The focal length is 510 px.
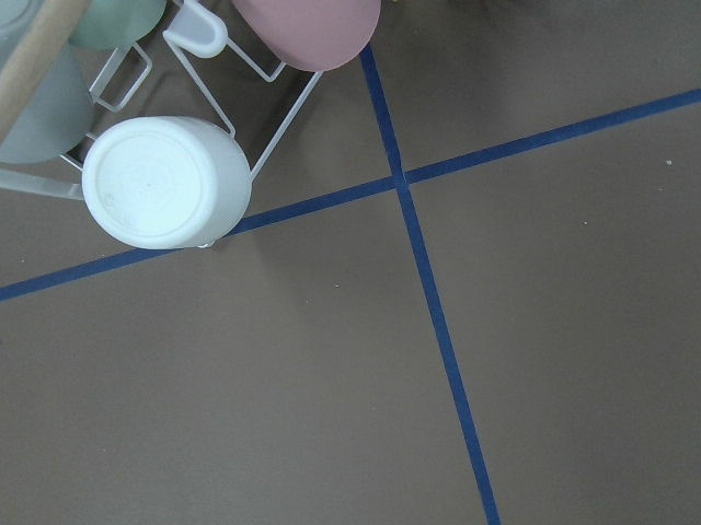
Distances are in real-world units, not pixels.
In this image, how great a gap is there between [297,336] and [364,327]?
0.052 meters

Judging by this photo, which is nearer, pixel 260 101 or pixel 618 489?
pixel 260 101

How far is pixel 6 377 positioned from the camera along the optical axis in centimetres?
39.1

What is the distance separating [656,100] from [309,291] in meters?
0.296

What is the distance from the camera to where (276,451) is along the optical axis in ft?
1.299

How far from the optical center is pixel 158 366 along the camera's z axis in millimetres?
390

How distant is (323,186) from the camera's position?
0.381 meters

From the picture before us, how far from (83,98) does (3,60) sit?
0.070 meters

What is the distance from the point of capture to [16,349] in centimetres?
38.9

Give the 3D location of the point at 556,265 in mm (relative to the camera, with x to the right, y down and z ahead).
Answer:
(157, 0, 386)

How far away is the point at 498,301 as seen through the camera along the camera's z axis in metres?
0.388

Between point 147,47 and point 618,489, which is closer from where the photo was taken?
point 147,47

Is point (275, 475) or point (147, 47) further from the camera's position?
point (275, 475)

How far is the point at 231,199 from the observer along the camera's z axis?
25.2 centimetres

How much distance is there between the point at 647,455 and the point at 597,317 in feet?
0.389

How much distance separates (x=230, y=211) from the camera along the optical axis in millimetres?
257

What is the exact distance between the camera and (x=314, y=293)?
1.269ft

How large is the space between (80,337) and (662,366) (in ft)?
1.470

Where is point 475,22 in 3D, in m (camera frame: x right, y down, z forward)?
(0.092, -0.178, 0.372)

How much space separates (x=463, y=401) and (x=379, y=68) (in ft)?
0.855

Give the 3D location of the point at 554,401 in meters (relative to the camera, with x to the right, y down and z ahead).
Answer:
(0.158, 0.107, 0.394)
